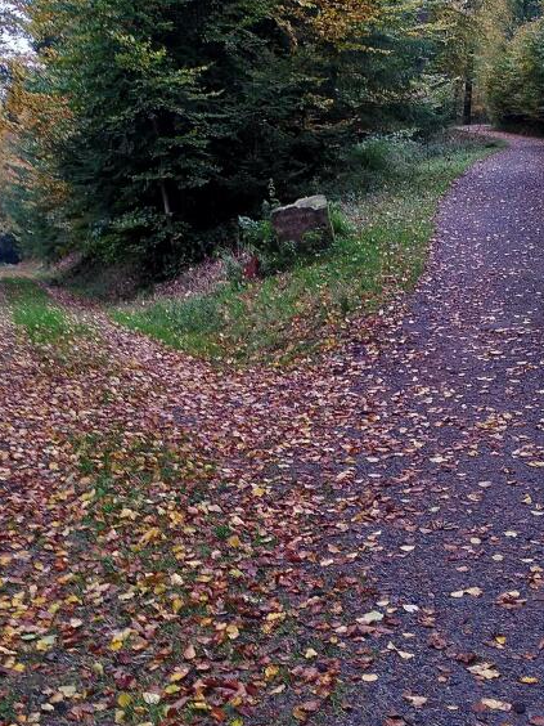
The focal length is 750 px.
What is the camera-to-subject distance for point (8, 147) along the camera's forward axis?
26.8m

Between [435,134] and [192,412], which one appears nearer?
[192,412]

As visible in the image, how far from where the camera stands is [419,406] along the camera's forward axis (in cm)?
770

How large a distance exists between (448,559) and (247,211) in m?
13.0

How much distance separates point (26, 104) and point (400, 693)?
9.83 metres

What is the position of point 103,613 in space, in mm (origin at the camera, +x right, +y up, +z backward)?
(-1080, -1578, -4955)

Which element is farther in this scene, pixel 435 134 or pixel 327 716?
pixel 435 134

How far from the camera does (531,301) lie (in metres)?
10.2

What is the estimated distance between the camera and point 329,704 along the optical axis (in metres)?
4.06

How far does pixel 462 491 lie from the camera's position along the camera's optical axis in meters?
6.07

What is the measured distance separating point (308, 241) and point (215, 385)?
13.1 feet

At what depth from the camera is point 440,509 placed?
5853 millimetres

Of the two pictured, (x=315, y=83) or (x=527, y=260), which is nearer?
(x=527, y=260)

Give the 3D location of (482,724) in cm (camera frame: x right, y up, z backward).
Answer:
(102, -173, -385)

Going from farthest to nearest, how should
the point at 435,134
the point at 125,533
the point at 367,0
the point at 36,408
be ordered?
the point at 435,134, the point at 367,0, the point at 36,408, the point at 125,533

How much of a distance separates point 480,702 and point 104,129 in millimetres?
13791

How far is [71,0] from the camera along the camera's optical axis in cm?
1448

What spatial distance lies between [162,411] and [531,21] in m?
29.6

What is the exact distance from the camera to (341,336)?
9.68 m

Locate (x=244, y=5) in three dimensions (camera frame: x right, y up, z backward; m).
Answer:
(-0.56, 7.49, -14.95)

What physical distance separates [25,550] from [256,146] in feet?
40.3

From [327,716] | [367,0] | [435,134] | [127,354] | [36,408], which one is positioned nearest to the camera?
[327,716]

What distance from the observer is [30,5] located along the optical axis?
50.6ft
